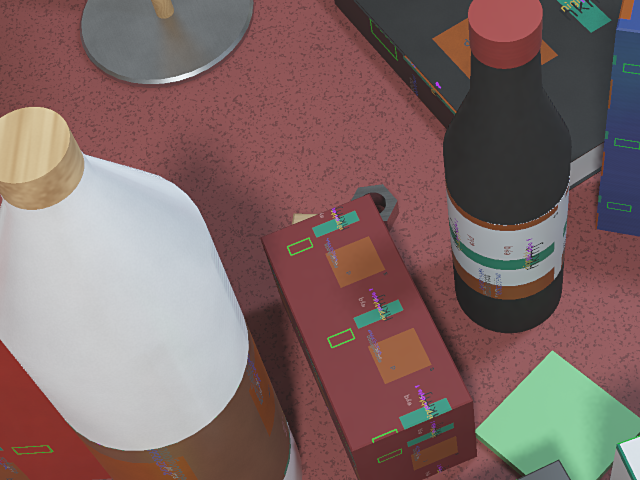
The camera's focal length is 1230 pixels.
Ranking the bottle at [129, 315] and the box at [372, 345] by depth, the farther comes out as the box.
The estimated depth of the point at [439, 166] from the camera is 74 centimeters.
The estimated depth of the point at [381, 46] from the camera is 78 centimeters.
